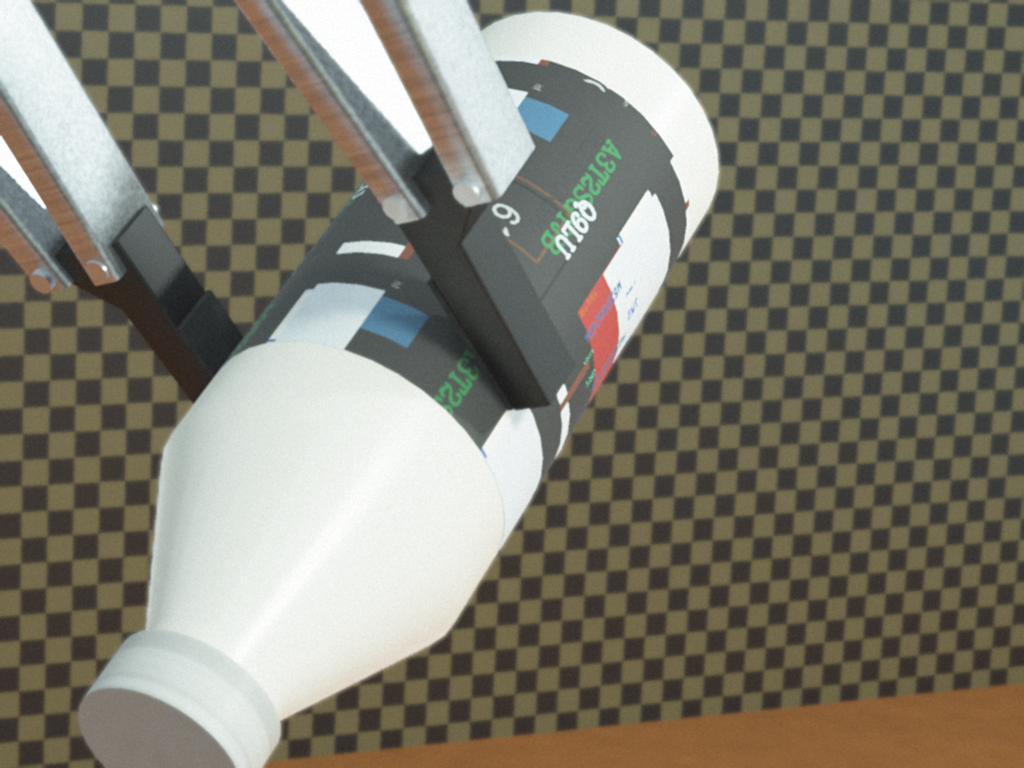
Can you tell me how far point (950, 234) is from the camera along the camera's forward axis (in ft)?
12.33

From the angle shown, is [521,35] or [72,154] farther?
[521,35]

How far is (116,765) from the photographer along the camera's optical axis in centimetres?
43.3

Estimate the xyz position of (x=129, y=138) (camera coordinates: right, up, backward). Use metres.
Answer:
(-0.463, 0.297, -3.216)

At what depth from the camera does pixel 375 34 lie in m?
0.43

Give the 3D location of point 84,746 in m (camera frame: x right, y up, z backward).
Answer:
(-0.537, -0.455, -3.338)

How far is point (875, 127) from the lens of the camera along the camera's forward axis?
3.67m

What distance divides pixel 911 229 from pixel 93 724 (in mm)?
3370

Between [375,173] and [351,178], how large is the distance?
293.6 cm

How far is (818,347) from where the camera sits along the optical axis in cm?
369.7

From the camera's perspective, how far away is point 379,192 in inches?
16.93

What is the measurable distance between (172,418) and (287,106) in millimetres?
413

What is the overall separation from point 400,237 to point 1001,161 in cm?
339.1

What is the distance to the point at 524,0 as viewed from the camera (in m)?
3.41

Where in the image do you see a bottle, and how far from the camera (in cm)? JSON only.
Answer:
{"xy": [394, 419], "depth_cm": 44.1}

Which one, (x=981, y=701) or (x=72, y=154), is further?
(x=981, y=701)

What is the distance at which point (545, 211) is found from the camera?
1.569 ft

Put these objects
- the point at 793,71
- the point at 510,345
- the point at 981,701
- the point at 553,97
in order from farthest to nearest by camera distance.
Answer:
1. the point at 981,701
2. the point at 793,71
3. the point at 553,97
4. the point at 510,345
